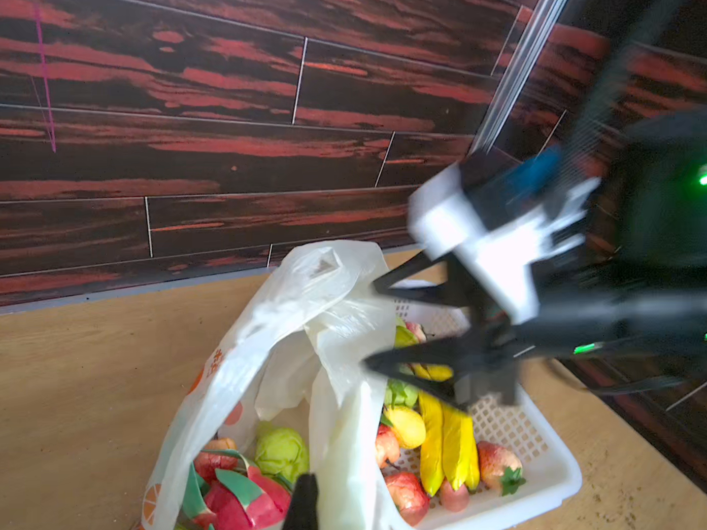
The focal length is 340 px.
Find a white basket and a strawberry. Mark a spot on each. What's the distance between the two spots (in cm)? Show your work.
White basket: at (516, 427), depth ≈ 46.6 cm
Strawberry: at (500, 465), depth ≈ 43.4 cm
Difference in the image plane ≈ 5.2 cm
Depth difference = 46.6 - 43.4 = 3.2 cm
Total distance = √(difference in the image plane² + depth difference²) = √(5.2² + 3.2²) = 6.1 cm
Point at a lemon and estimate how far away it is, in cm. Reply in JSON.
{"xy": [405, 419], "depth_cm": 45.6}
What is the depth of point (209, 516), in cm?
31.6
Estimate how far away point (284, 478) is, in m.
0.377
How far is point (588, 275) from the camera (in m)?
0.209
